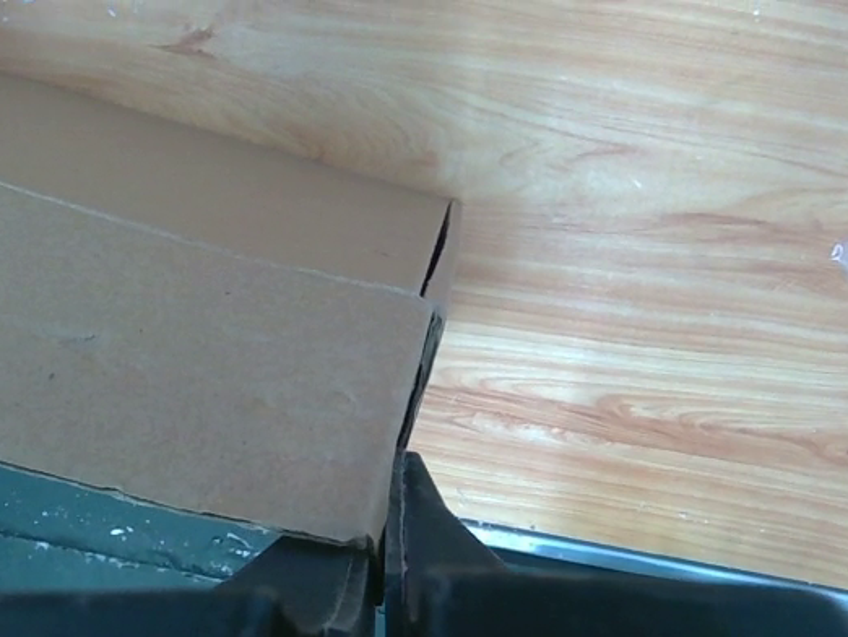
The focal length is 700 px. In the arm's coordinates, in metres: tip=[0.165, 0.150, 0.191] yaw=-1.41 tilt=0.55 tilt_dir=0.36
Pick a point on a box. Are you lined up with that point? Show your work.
Box: pixel (73, 288)
Where the gripper would land: (420, 293)
Offset right in the picture ≈ -0.050 m
Offset up in the picture ≈ 0.042 m
Picture right, in the arm's axes = (cos(yaw), sin(yaw)) = (cos(-1.41), sin(-1.41)) = (0.160, -0.987)
Picture up, in the arm's axes = (-sin(yaw), cos(yaw)) = (0.987, 0.160)
Move = offset right × picture right + offset up × picture up = -0.050 × (0.160, -0.987) + 0.042 × (0.987, 0.160) = (0.033, 0.056) m
Target = tip + move = (0.165, 0.150) + (0.033, 0.056) = (0.198, 0.206) m
Distance to move = √(0.033² + 0.056²) = 0.065 m
Lined up (within 0.02 m)? 0.065 ≥ 0.02, so no
